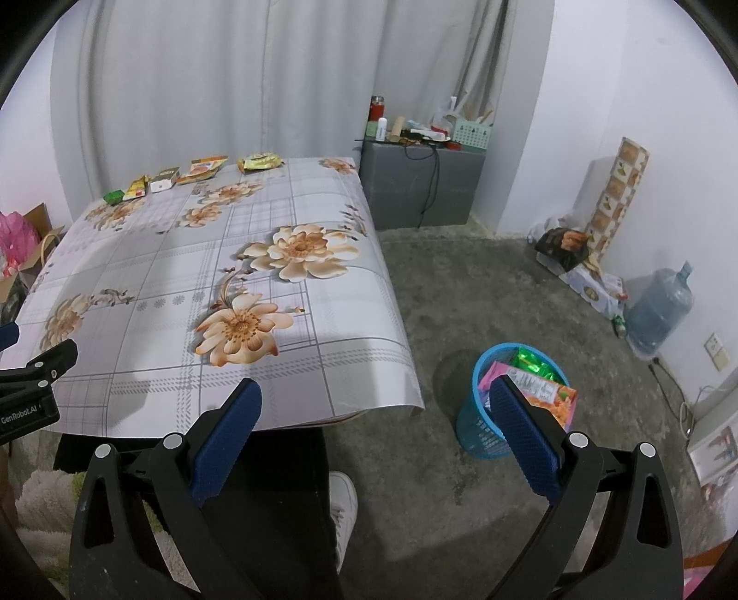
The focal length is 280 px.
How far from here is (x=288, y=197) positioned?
0.410 metres

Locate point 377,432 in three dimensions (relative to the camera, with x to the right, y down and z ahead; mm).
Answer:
(5, 303, 634)

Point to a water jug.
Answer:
[659, 314]

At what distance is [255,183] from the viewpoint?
452mm

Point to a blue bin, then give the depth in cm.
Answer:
(478, 432), 53.5 cm

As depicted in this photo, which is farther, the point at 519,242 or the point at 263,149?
the point at 519,242

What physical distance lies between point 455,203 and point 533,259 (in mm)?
490

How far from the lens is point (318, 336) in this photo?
0.748ft

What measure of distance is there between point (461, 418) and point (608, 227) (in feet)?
4.023

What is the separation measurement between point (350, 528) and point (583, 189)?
1.913 m

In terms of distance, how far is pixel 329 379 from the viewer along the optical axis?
202 mm

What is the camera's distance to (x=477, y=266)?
3.798ft

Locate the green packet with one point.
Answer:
(113, 195)

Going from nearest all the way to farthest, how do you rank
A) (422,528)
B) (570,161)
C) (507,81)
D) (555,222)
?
1. (422,528)
2. (507,81)
3. (570,161)
4. (555,222)

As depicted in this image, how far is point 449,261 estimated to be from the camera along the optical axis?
3.798 ft

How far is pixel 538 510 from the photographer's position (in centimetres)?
49.3

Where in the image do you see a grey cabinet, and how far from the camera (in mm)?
[419,184], 1146 mm

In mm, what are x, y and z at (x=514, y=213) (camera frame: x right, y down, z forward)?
(724, -482, 1303)

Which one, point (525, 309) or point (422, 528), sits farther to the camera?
point (525, 309)

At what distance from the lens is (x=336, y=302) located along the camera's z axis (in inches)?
10.14

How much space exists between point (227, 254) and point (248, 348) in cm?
14.5
